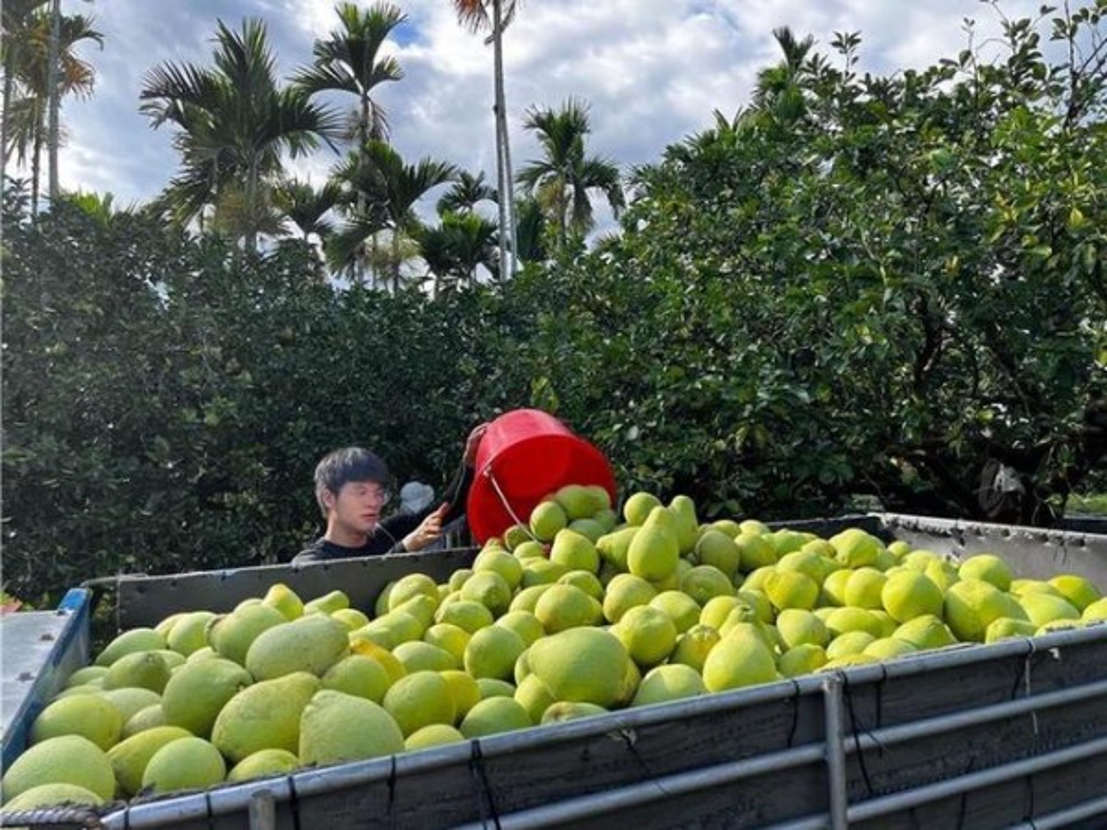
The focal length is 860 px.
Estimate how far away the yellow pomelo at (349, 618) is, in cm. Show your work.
Opposite edges: (330, 614), (369, 621)
True size ≈ 9.0 cm
Size in the image = √((369 − 330)² + (621 − 614)²) = 40 px
Distance from the camera = focal length × true size ÷ size in the image = 860 × 9.0 ÷ 40 = 193.5 cm
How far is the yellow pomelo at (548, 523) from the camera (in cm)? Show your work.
Opposite edges: (560, 506), (533, 537)
True size ≈ 12.2 cm
Size in the image = √((560 − 533)² + (537 − 506)²) = 41 px
Distance from the camera = focal length × true size ÷ size in the image = 860 × 12.2 ÷ 41 = 255.9 cm
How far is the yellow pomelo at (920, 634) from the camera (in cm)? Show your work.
Opposite edges: (892, 635), (947, 626)
True size ≈ 11.1 cm
Size in the image = √((947 − 892)² + (635 − 626)²) = 56 px
Distance from the camera = focal length × true size ÷ size in the image = 860 × 11.1 ÷ 56 = 170.5 cm
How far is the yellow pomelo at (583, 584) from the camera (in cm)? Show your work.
Opposite edges: (558, 578), (603, 597)
True size ≈ 11.7 cm
Size in the image = √((603 − 558)² + (597 − 578)²) = 49 px
Distance from the camera = focal length × true size ÷ size in the image = 860 × 11.7 ÷ 49 = 205.3 cm
